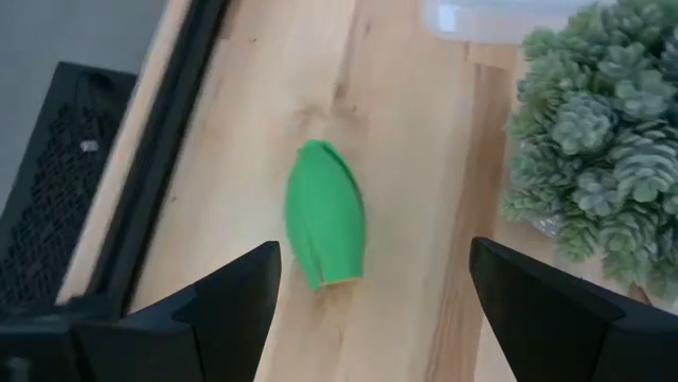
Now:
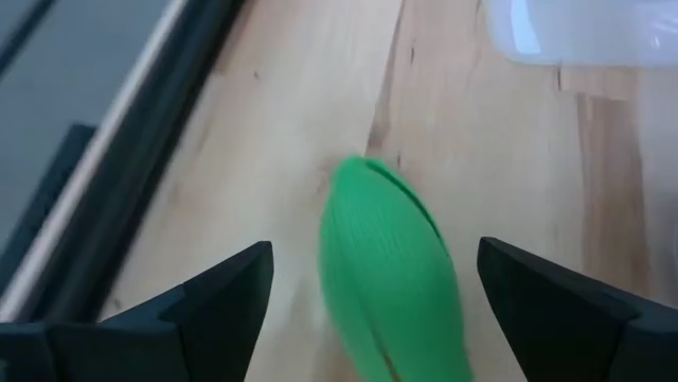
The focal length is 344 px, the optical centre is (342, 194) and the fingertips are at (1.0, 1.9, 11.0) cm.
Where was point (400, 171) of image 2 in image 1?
[354, 116]
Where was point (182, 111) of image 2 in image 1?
[201, 69]
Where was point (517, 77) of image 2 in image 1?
[439, 48]
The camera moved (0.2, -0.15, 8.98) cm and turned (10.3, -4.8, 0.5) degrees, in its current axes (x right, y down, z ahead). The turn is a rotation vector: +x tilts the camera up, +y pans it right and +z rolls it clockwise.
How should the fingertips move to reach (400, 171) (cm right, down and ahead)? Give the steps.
In image 1: (354, 116)
Lens distortion: small
With the camera's turn undone = (354, 116) rotated by (-10.3, 4.8, -0.5) degrees = (382, 179)
Disparity in x = 382 - 400 = -18 px
Pixels from centre = 382 - 342 = 40 px
Depth = (focal length * move right - pixels from centre * move ahead) / disparity = (344 * 0.2 - 40 * 8.98) / (-18) = (68.8 - 359.2) / (-18) = -290.4 / (-18) = 16.1 cm
Right of the camera = (x - centre x) * depth / focal length = (400 - 342) * 16.1 / 344 = 2.7 cm
Down from the camera = (y - centre y) * depth / focal length = (171 - 194) * 16.1 / 344 = -1.1 cm
Offset = (right, down, depth) - fingertips = (2.7, -1.1, 16.1) - (1.0, 1.9, 11.0) = (1.7, -3.0, 5.1) cm
Between the fingers? no
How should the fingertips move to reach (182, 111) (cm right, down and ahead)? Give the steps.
In image 1: (201, 69)
Lens distortion: small
With the camera's turn undone = (201, 69) rotated by (-10.3, 4.8, -0.5) degrees = (238, 139)
Disparity in x = 238 - 182 = 56 px
Pixels from centre = 238 - 342 = -104 px
Depth = (focal length * move right - pixels from centre * move ahead) / disparity = (344 * 0.2 - (-104) * 8.98) / 56 = (68.8 - (-933.92)) / 56 = 1002.72 / 56 = 17.9 cm
Right of the camera = (x - centre x) * depth / focal length = (182 - 342) * 17.9 / 344 = -8.3 cm
Down from the camera = (y - centre y) * depth / focal length = (111 - 194) * 17.9 / 344 = -4.3 cm
Offset = (right, down, depth) - fingertips = (-8.3, -4.3, 17.9) - (1.0, 1.9, 11.0) = (-9.3, -6.2, 6.9) cm
Between the fingers? no
